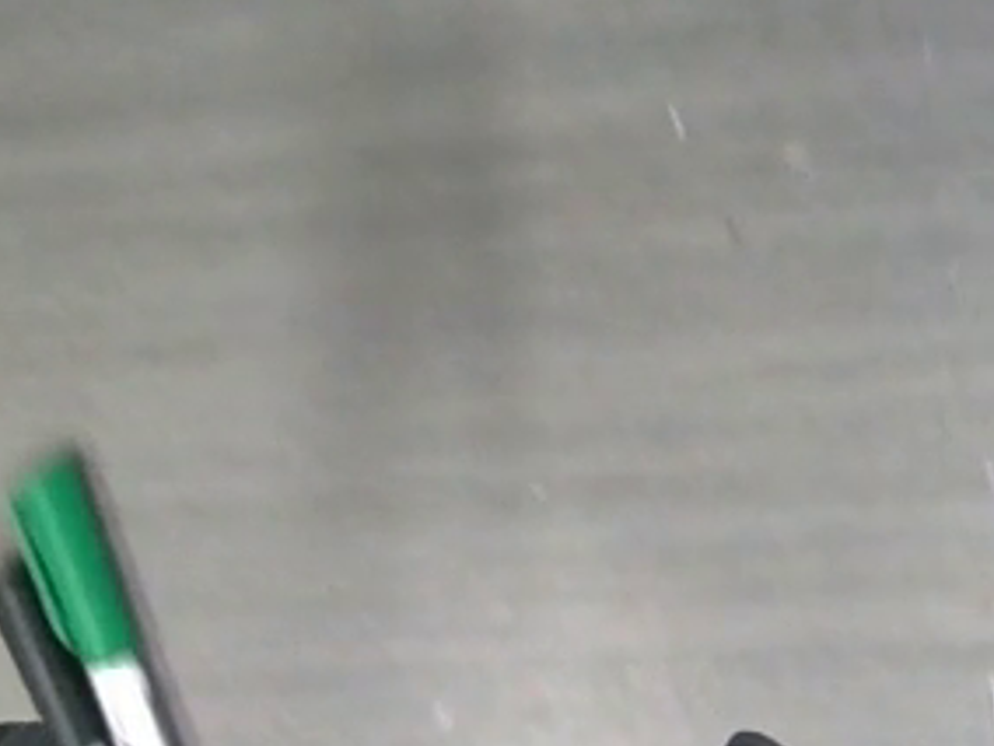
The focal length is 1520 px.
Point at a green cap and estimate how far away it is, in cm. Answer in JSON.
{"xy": [61, 530], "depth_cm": 29.8}
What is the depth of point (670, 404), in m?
0.278
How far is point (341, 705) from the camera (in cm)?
30.4
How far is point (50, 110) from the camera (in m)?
0.284
